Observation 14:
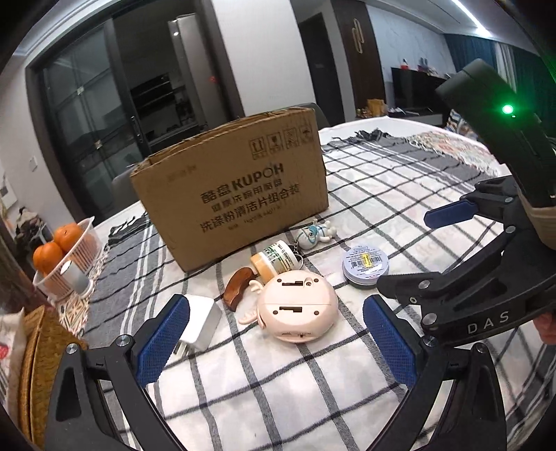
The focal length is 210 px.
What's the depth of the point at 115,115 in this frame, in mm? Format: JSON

{"estimate_mm": 1015}

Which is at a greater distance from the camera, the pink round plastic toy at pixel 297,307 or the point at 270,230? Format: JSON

{"estimate": "point at 270,230"}

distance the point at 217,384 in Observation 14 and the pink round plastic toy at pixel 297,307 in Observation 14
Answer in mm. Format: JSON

{"estimate_mm": 104}

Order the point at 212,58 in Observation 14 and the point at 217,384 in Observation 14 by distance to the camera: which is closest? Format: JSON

{"estimate": "point at 217,384 in Observation 14"}

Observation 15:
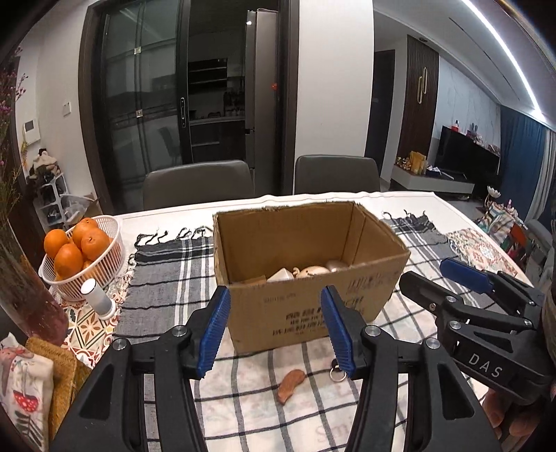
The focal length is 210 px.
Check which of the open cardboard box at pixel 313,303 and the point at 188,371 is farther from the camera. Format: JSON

{"estimate": "open cardboard box at pixel 313,303"}

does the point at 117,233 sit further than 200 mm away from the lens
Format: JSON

{"estimate": true}

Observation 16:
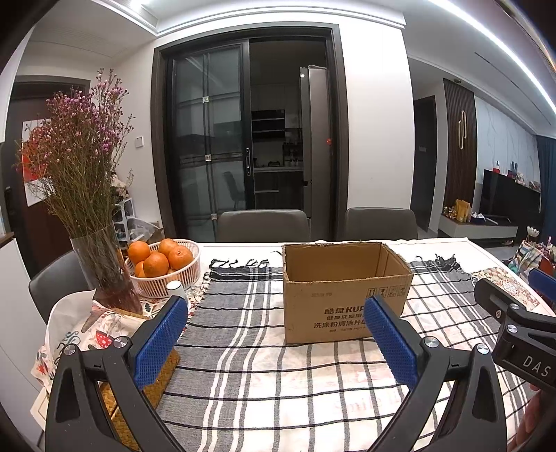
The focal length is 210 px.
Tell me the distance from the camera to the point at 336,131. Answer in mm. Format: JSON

{"estimate_mm": 1445}

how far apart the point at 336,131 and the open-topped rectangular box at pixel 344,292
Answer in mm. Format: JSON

{"estimate_mm": 1471}

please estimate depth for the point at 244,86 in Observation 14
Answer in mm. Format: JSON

{"estimate_mm": 1208}

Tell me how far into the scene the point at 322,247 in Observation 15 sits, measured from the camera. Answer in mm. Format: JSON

{"estimate_mm": 380}

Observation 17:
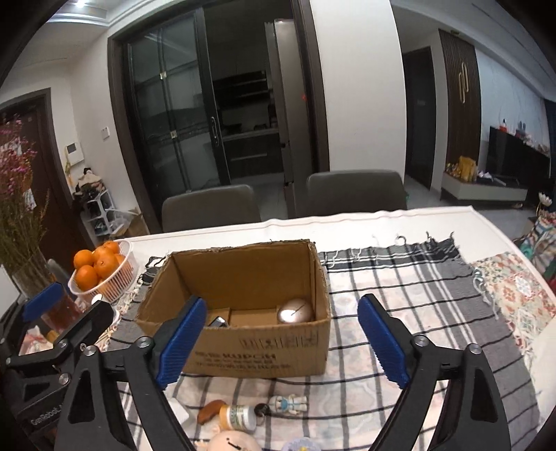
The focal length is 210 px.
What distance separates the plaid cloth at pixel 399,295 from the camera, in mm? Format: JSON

{"estimate_mm": 370}

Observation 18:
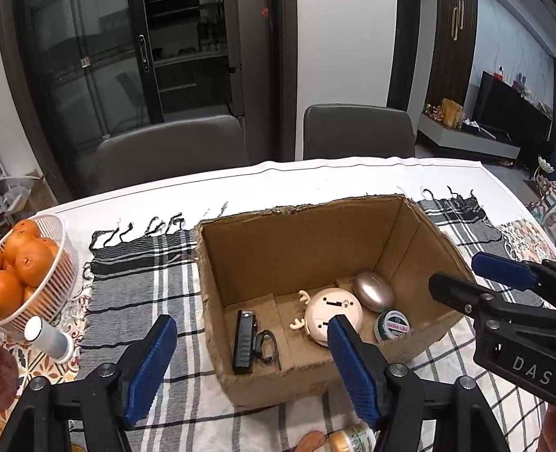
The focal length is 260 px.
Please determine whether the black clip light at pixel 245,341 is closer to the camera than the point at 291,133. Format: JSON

{"estimate": true}

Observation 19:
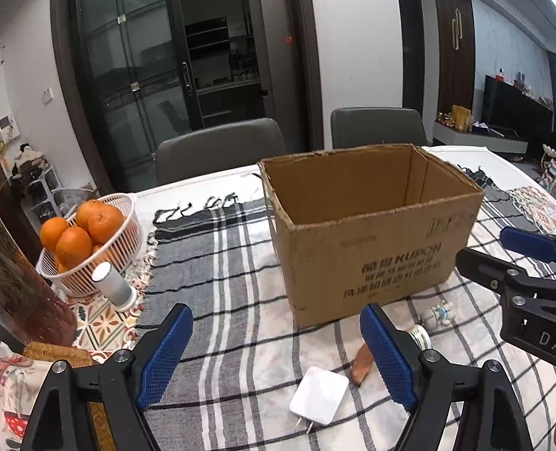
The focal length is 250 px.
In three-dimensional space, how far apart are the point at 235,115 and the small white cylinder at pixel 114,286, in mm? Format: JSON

{"estimate_mm": 3185}

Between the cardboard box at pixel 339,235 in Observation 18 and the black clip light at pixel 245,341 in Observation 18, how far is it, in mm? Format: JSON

{"estimate_mm": 156}

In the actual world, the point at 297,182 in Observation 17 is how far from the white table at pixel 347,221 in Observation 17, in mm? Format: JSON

{"estimate_mm": 1153}

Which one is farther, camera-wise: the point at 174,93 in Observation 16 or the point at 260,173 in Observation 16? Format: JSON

{"estimate": "point at 260,173 in Observation 16"}

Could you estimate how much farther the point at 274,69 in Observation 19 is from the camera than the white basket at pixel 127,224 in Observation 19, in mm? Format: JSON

{"estimate_mm": 990}

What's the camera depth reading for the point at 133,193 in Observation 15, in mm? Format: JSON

{"estimate_mm": 1435}

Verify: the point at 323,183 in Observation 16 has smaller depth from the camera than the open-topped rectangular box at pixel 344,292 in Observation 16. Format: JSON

{"estimate": false}

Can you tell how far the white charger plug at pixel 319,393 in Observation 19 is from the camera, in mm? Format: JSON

{"estimate_mm": 190}

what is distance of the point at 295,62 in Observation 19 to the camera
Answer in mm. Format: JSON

{"estimate_mm": 1338}

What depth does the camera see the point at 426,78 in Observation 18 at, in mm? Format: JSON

{"estimate_mm": 2108}

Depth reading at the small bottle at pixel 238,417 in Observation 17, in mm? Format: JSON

{"estimate_mm": 196}

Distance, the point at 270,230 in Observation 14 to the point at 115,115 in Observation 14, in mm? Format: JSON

{"estimate_mm": 1585}

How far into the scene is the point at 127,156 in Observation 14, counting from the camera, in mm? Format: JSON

{"estimate_mm": 1221}

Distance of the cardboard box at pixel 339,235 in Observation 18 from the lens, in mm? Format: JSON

{"estimate_mm": 288}

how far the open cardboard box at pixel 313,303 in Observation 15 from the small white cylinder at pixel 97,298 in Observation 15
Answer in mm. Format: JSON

{"estimate_mm": 358}

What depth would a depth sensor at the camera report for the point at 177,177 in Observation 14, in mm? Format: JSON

{"estimate_mm": 204}

